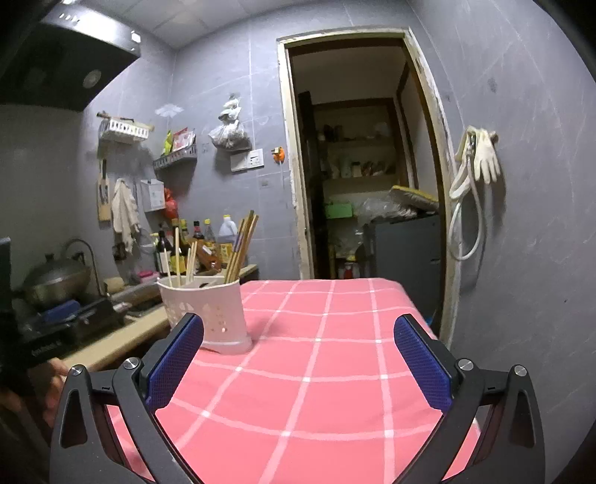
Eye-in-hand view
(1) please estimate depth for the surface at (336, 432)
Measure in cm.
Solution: 18.2 centimeters.
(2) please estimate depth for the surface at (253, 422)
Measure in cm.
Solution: 20.8 centimeters.
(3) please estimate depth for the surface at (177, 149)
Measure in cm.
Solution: 100.2 centimeters.
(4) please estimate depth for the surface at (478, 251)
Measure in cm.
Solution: 79.6 centimeters.
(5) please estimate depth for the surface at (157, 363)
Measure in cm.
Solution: 6.8 centimeters.
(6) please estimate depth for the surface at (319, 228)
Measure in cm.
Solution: 178.7 centimeters.
